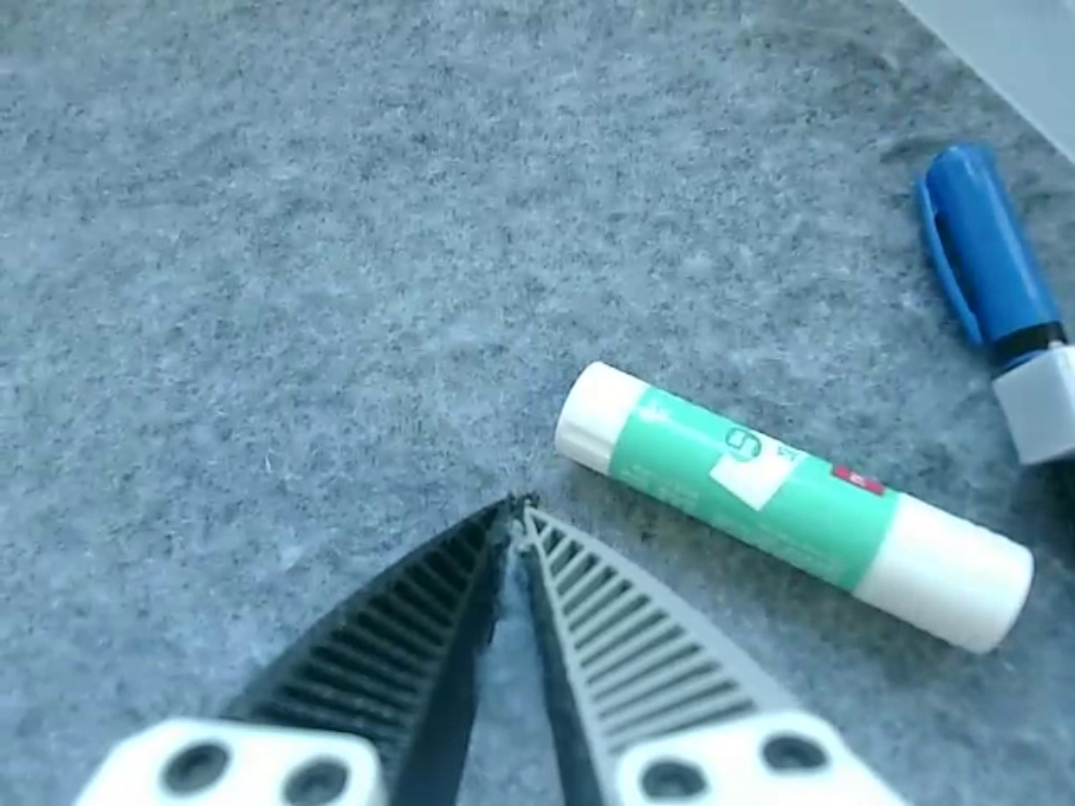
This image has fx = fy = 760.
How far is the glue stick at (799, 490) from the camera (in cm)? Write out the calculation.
True size ≈ 1.8 cm
Edge pixels: (771, 552), (816, 456)
Size in the image = √((816 - 771)² + (552 - 456)²) = 106 px
Depth = focal length × true size / size in the image = 760 × 1.8 / 106 = 12.9 cm
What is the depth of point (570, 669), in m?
0.094
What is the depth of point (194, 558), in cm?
16.4
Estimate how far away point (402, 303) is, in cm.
17.1
